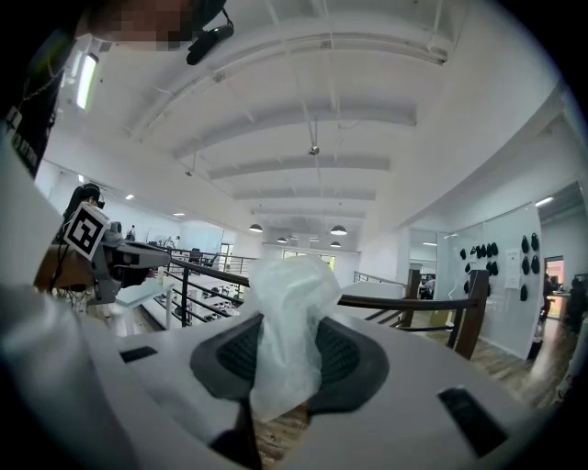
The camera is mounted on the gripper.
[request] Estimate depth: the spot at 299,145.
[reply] 2710 mm.
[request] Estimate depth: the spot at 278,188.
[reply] 4747 mm.
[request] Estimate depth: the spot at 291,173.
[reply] 3757 mm.
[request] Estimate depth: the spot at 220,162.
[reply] 3458 mm.
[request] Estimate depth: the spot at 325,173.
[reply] 3537 mm.
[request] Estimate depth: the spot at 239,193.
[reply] 5181 mm.
